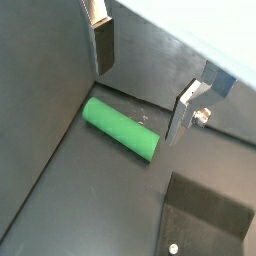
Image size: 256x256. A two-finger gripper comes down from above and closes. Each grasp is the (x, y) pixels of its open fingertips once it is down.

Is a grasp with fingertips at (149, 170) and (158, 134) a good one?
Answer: No

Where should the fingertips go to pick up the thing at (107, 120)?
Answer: [[111, 150], [130, 116]]

